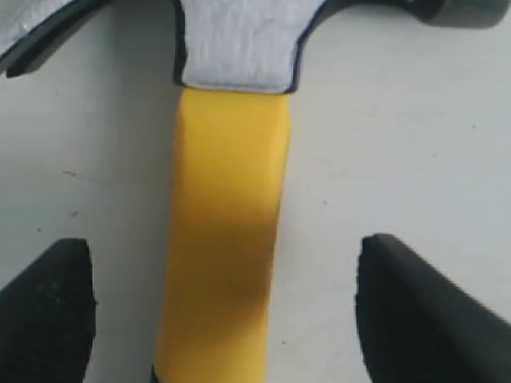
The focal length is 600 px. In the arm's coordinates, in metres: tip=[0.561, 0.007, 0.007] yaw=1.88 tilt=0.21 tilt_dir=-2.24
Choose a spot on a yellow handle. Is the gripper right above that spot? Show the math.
Yellow handle: pixel (222, 248)
Where the gripper would land: (228, 275)
Error right in the picture ≈ -0.001 m
Error up in the picture ≈ 0.006 m
Picture right, in the arm's axes = (cos(yaw), sin(yaw)) = (cos(1.88), sin(1.88)) = (-0.304, 0.953)
Picture up, in the arm's axes = (-sin(yaw), cos(yaw)) = (-0.953, -0.304)
Move = error right * picture right + error up * picture up = -0.001 * (-0.304, 0.953) + 0.006 * (-0.953, -0.304) = (-0.005, -0.003) m
Goal = tip + move = (0.561, 0.007) + (-0.005, -0.003) = (0.556, 0.004) m
Distance to move = sqrt((-0.005)^2 + (-0.003)^2) = 0.006 m
Lined up (within 0.02 m)? 0.006 < 0.02, so yes
